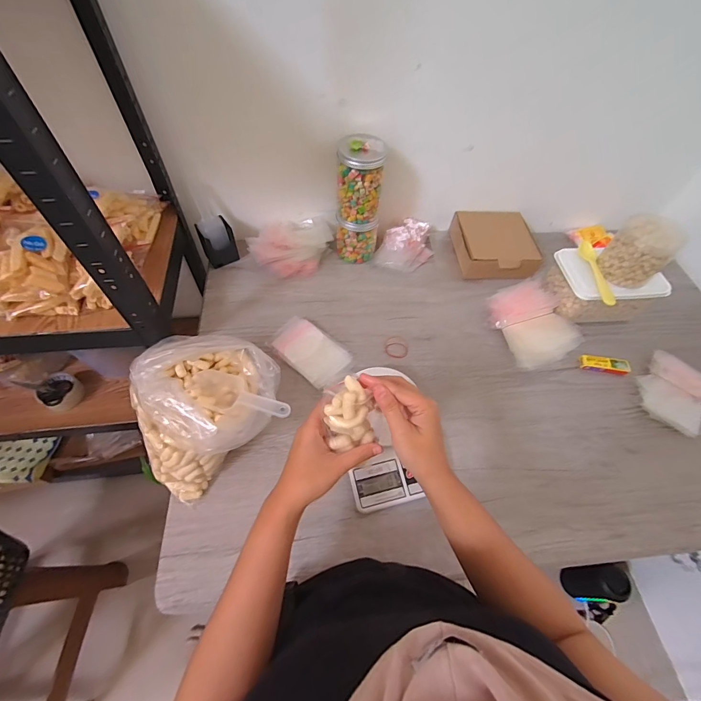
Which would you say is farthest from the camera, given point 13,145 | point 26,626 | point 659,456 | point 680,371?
point 26,626

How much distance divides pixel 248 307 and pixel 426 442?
0.500 meters

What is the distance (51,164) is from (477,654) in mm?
555

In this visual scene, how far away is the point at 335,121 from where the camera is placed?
65.0cm

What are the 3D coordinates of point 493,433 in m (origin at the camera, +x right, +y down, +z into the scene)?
(0.240, 0.139, 0.597)

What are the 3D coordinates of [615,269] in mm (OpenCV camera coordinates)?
(499, -153, 672)

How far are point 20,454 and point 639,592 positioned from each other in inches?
77.18

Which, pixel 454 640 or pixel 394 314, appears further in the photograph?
pixel 394 314

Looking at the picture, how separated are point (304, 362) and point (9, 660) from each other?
143.8 cm

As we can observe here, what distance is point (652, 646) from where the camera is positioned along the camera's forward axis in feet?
3.526

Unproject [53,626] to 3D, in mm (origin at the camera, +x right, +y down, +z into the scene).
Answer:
(-1034, 961, 1242)

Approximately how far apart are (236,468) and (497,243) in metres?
0.708

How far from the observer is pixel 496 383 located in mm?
655

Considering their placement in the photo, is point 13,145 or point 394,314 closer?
point 13,145

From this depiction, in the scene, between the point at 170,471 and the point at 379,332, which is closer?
the point at 170,471

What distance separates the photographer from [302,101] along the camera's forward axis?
638 mm

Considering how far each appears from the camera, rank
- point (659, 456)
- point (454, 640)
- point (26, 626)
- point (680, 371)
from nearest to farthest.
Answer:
point (454, 640) < point (659, 456) < point (680, 371) < point (26, 626)

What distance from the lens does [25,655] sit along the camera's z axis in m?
1.159

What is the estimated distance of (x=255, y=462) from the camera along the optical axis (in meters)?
0.555

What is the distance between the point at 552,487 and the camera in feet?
1.870

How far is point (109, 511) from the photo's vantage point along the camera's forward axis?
4.504 feet

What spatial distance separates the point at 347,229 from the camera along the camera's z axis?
29.31 inches

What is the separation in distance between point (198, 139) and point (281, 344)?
0.413 meters
